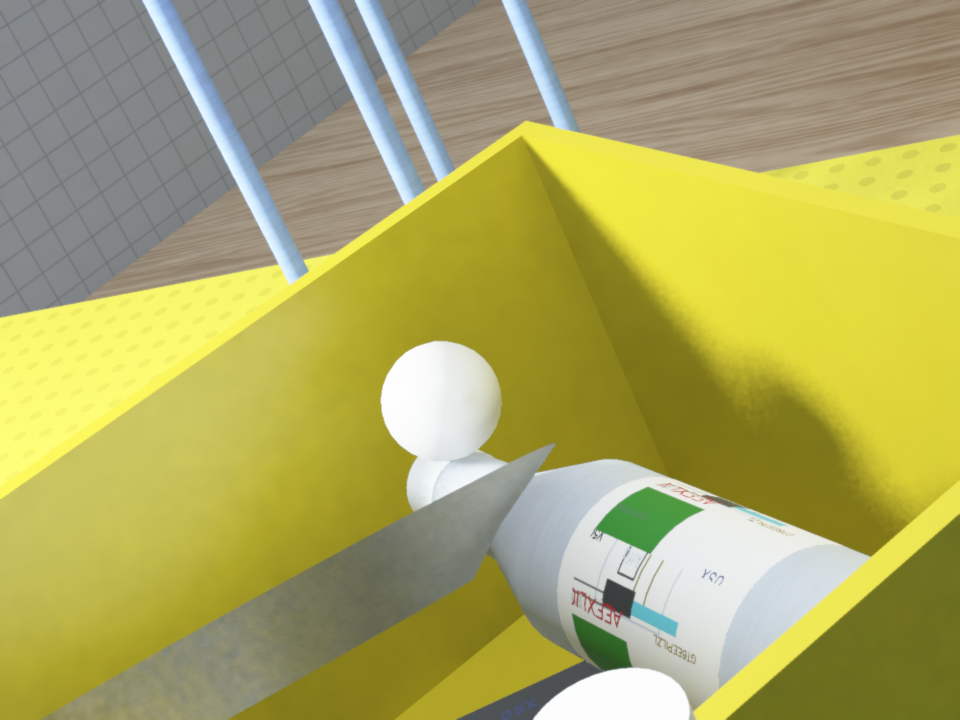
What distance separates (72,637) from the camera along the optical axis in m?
0.65

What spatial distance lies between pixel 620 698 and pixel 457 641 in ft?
1.35

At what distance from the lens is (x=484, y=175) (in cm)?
69.9

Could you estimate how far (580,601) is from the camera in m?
0.56

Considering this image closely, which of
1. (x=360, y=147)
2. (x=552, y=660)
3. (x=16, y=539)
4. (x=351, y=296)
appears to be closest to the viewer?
(x=16, y=539)

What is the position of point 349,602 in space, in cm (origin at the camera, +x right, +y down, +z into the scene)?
(-3.3, 6.1, 49.3)

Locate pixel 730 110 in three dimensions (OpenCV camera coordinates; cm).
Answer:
(37.6, -37.5, 294.7)

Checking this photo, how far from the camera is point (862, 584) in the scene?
429mm

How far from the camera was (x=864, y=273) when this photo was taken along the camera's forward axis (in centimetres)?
57.9

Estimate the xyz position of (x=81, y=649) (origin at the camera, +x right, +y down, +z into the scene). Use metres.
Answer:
(-0.133, 0.097, 0.654)

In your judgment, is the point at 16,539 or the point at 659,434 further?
the point at 659,434

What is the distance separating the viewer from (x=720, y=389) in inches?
27.46

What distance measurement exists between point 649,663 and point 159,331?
2.091 ft

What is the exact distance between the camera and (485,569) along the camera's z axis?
739mm

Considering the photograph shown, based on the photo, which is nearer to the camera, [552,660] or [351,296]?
[351,296]

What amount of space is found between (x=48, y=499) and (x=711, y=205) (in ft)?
0.77

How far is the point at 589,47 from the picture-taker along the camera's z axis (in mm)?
3371

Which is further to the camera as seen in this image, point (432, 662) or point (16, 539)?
point (432, 662)

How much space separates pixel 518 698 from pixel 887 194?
16.05 inches

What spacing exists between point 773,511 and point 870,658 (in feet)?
0.96

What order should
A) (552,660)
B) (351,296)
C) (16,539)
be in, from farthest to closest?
(552,660)
(351,296)
(16,539)

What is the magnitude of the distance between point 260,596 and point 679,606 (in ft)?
0.39

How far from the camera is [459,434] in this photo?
636mm
